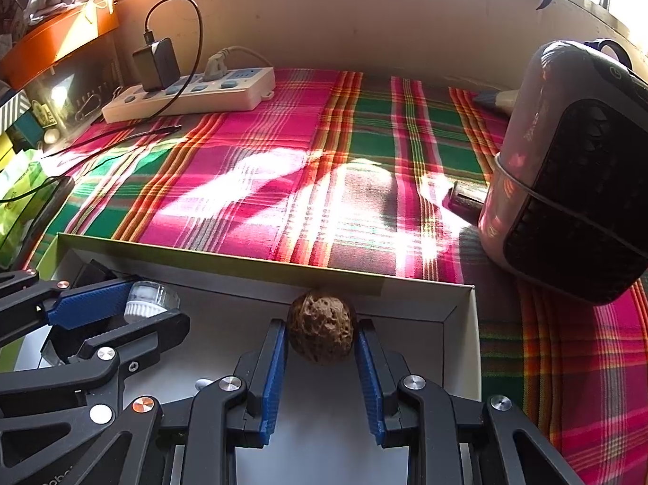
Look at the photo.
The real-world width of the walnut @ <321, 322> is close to 2.7 cm.
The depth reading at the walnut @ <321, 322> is 10.5 cm.
